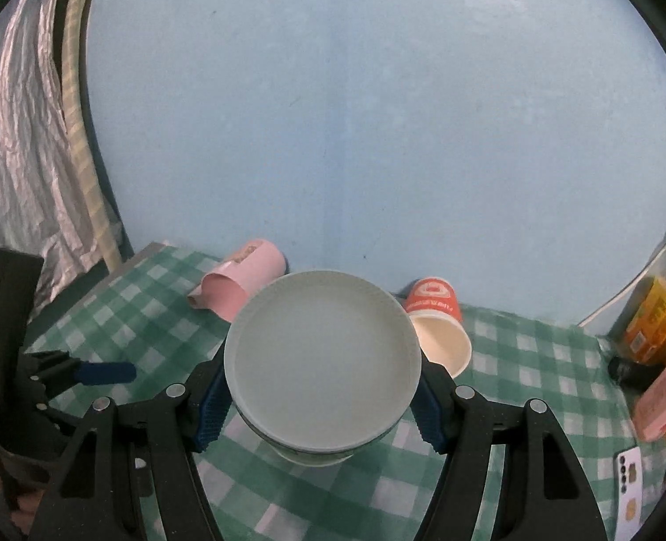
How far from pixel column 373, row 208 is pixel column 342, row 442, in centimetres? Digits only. 29.4
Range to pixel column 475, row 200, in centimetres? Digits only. 28.6
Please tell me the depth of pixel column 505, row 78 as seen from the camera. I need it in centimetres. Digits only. 18.8
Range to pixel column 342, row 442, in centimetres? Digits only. 7.4
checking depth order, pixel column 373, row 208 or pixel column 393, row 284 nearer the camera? pixel column 373, row 208
